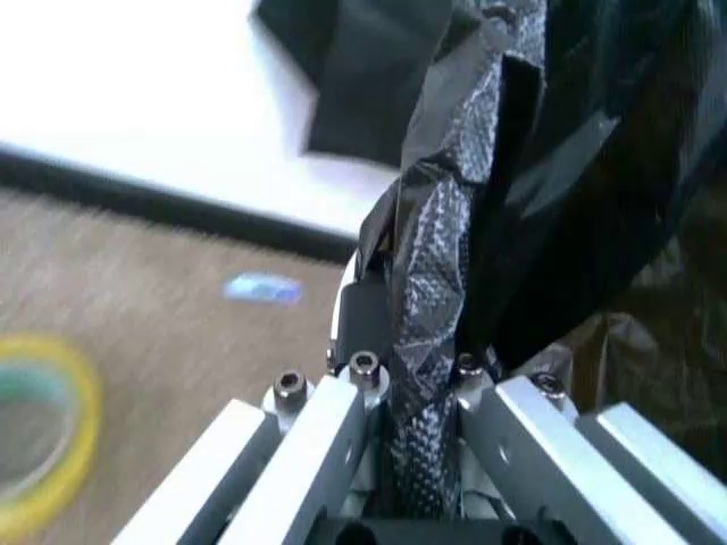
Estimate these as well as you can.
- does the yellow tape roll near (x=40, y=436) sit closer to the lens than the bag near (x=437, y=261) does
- Nope
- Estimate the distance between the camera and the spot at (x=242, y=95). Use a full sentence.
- In this image, the depth of the spot at (x=242, y=95) is roughly 411 millimetres.
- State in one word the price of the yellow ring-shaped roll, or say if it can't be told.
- Unknown
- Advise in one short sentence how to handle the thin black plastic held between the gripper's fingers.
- Grip it firmly but lift it slowly so the thin plastic doesn't tear or snag.
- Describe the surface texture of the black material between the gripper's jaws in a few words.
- Shiny, crinkled, with a fine dimpled pattern
